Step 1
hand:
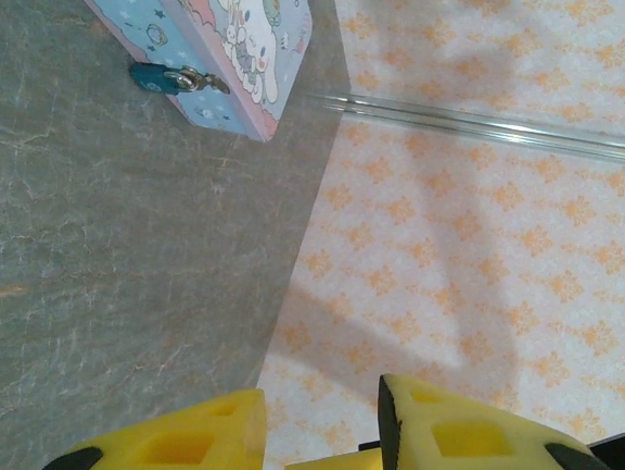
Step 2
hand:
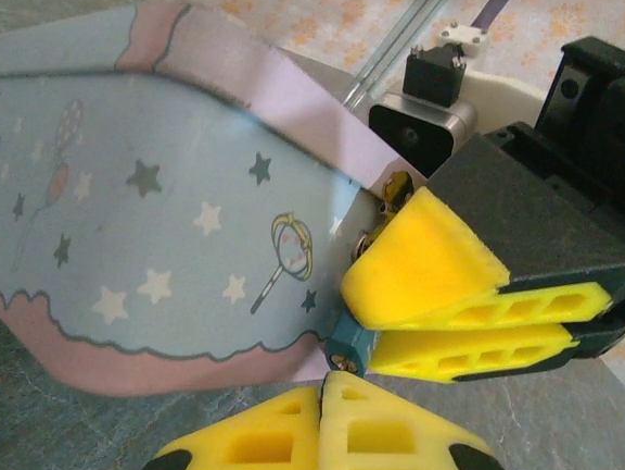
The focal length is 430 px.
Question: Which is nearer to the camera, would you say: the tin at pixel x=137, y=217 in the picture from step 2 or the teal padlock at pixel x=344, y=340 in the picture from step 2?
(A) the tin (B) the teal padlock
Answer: (A) the tin

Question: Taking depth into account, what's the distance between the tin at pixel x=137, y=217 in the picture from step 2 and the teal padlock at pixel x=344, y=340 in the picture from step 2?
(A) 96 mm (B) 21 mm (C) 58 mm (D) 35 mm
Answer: (C) 58 mm

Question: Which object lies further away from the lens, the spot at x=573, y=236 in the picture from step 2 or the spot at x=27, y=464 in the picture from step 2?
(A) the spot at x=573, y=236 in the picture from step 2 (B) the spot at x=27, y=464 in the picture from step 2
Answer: (B) the spot at x=27, y=464 in the picture from step 2

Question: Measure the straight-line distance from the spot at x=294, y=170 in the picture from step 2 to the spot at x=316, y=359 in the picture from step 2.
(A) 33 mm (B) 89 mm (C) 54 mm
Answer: (C) 54 mm

